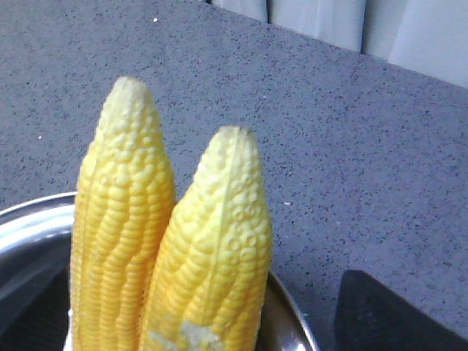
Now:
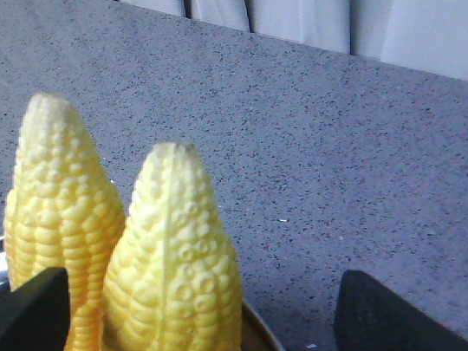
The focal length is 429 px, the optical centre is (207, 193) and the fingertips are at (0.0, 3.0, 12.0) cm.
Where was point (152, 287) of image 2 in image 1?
[210, 239]
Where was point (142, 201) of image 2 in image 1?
[208, 171]
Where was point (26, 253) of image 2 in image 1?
[98, 207]
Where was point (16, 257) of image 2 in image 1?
[88, 210]
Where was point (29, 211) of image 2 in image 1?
[106, 172]
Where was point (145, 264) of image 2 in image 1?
[204, 221]
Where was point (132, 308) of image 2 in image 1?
[190, 253]
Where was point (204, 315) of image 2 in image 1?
[245, 263]
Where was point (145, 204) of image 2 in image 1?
[210, 173]
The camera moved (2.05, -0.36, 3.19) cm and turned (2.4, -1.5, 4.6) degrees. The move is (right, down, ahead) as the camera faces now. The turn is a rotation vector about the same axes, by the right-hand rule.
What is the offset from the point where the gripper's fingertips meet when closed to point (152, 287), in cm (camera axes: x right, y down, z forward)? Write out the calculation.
Same point in image 1: (210, 239)
Lens distortion: small
Without the rotation = (210, 239) rotated by (-2.4, 1.5, -4.6) degrees = (226, 256)
Shift in x = 226 - 152 = 74 px
Pixels from centre = 226 - 207 = 19 px
Depth = (focal length * move right - pixels from centre * move ahead) / shift = (429 * 2.05 - 19 * 3.19) / 74 = (879.45 - 60.61) / 74 = 818.84 / 74 = 11.1 cm
Right of the camera = (x - centre x) * depth / focal length = (152 - 207) * 11.1 / 429 = -1.4 cm
Down from the camera = (y - centre y) * depth / focal length = (287 - 193) * 11.1 / 429 = 2.4 cm
From the fingertips = (right, down, depth) - fingertips = (-1.4, 2.4, 11.1) - (0.0, 3.0, 12.0) = (-1.4, -0.6, -0.9) cm
Between the fingers? yes
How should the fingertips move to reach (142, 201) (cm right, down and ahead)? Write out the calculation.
Same point in image 1: (208, 171)
Lens distortion: small
Without the rotation = (208, 171) rotated by (-2.4, 1.5, -4.6) degrees = (218, 189)
Shift in x = 218 - 142 = 76 px
Pixels from centre = 218 - 207 = 11 px
Depth = (focal length * move right - pixels from centre * move ahead) / shift = (429 * 2.05 - 11 * 3.19) / 76 = (879.45 - 35.09) / 76 = 844.36 / 76 = 11.1 cm
Right of the camera = (x - centre x) * depth / focal length = (142 - 207) * 11.1 / 429 = -1.7 cm
Down from the camera = (y - centre y) * depth / focal length = (201 - 193) * 11.1 / 429 = 0.2 cm
From the fingertips = (right, down, depth) - fingertips = (-1.7, 0.2, 11.1) - (0.0, 3.0, 12.0) = (-1.7, -2.8, -0.9) cm
Between the fingers? no
